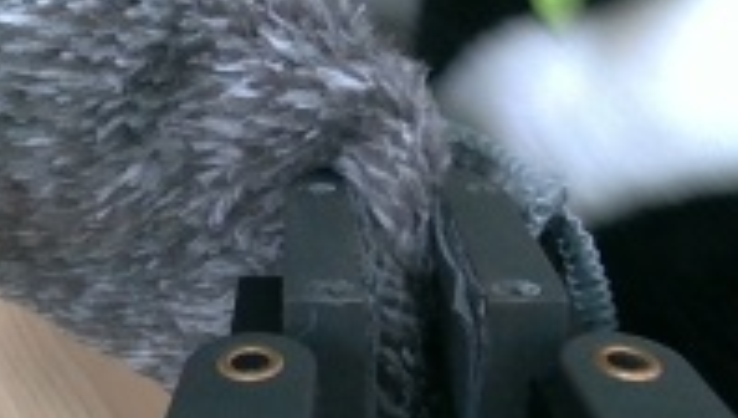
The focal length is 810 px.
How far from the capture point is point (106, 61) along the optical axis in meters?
0.096

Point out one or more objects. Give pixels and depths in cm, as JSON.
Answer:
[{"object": "grey fuzzy cloth", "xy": [39, 91], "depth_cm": 9.6}]

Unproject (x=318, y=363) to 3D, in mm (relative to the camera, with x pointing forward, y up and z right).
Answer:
(78, -15, -5)

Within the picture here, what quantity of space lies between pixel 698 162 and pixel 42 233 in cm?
9.0

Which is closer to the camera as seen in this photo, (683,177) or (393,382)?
(393,382)

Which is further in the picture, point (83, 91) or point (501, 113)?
point (501, 113)

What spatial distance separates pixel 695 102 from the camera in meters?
0.112

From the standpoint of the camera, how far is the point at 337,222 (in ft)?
0.294

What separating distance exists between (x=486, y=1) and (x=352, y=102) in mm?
46

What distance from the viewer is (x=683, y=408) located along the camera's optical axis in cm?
6.7

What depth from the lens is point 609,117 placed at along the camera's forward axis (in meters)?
0.116

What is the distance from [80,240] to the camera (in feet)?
0.355

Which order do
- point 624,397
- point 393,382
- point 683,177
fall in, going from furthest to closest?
point 683,177 → point 393,382 → point 624,397

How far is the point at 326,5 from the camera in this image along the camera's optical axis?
10.3cm

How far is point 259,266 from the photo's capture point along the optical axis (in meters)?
0.104

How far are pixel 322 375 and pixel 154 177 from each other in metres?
0.039

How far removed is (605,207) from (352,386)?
41mm

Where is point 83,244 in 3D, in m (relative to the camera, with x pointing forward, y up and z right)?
(0.109, -0.005, -0.039)
